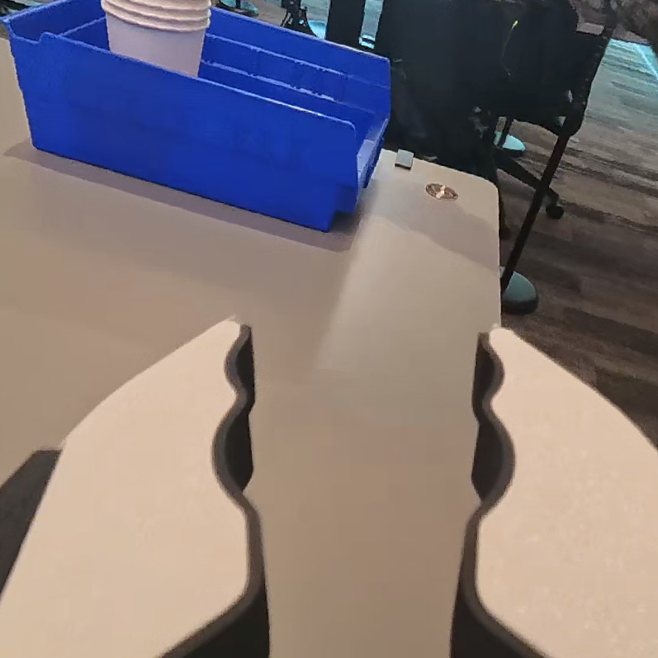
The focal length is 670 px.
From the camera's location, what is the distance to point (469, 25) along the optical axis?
1998 millimetres

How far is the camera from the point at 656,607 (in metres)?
0.07

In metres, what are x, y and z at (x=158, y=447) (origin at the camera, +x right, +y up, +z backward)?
(-0.023, -0.017, -0.093)

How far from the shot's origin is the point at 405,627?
29.7 cm

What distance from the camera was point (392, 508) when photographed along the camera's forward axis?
0.35m

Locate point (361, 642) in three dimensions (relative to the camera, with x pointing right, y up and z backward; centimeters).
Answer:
(1.6, -14.2, -28.7)

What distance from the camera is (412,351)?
18.64 inches

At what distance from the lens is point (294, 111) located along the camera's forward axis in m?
0.53

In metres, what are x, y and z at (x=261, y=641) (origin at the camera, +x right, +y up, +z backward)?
(-0.007, -0.036, -0.074)

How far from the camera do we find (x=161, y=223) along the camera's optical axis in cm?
55.0

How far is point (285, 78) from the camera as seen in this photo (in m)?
0.72

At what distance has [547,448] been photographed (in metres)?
0.09
